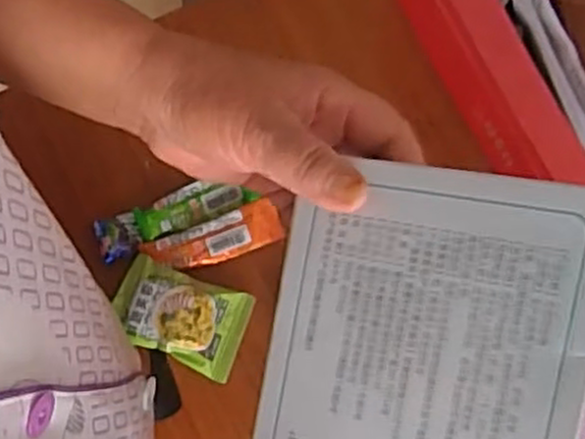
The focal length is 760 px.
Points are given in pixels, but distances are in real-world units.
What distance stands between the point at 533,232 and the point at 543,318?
3.2 centimetres

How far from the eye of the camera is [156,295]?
0.520 metres

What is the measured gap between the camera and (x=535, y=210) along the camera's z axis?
0.294 m

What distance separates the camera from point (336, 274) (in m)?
0.317

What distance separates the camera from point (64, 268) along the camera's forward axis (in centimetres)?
29.9

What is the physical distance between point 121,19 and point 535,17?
0.859ft

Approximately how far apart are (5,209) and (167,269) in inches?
10.92

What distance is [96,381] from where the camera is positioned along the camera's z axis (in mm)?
303

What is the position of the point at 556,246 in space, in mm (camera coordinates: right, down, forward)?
(96, 11, 290)

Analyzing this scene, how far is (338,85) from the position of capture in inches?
13.56

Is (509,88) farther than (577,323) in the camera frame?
Yes

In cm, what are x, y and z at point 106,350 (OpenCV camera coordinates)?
(-8.2, 5.8, 32.4)

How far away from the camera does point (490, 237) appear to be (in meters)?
0.298

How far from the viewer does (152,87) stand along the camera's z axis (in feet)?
1.079

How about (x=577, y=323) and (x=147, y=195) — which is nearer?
(x=577, y=323)

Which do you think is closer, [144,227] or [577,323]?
[577,323]

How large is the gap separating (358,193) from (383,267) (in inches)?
1.27

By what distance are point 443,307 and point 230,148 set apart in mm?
109

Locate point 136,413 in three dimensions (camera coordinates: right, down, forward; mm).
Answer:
(-72, 90, 339)

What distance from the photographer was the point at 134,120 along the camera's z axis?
0.351 meters

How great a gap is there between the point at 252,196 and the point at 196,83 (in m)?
0.236
